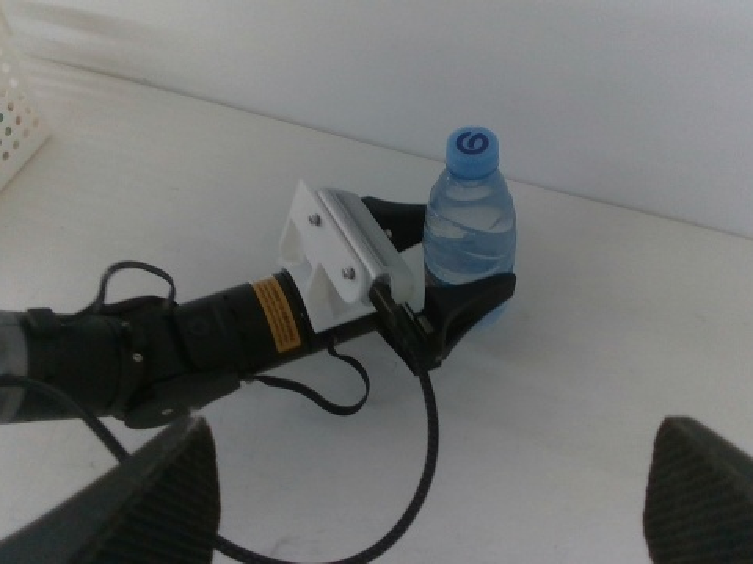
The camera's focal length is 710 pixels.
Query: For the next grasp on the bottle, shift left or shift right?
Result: right
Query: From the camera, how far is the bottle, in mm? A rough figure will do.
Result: 445
